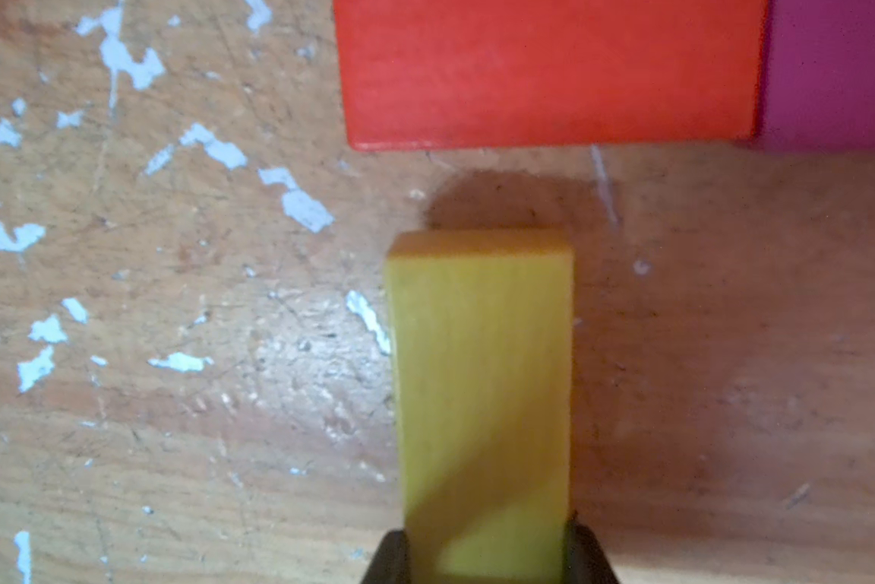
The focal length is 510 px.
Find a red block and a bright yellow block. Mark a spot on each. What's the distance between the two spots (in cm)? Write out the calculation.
Red block: pixel (572, 24), depth ≈ 6.9 cm
Bright yellow block: pixel (481, 290), depth ≈ 7.8 cm
Offset across the image ≈ 3.6 cm
Depth offset = 7.8 - 6.9 = 0.9 cm
Straight-line distance = sqrt(offset across the image^2 + depth offset^2) = sqrt(3.6^2 + 0.9^2) = 3.7 cm
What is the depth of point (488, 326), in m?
0.079
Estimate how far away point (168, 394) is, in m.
0.113
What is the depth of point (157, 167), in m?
0.100
